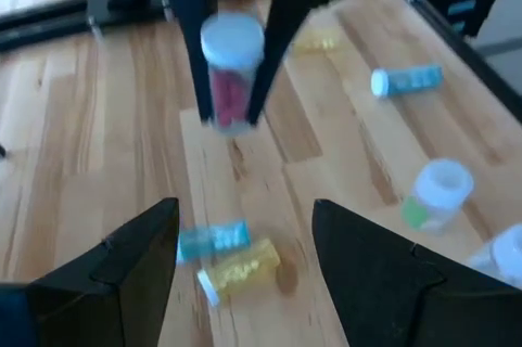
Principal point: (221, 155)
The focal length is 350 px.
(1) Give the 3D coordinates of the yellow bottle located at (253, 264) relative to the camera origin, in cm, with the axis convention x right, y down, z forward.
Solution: (2.6, 8.7, 28.0)
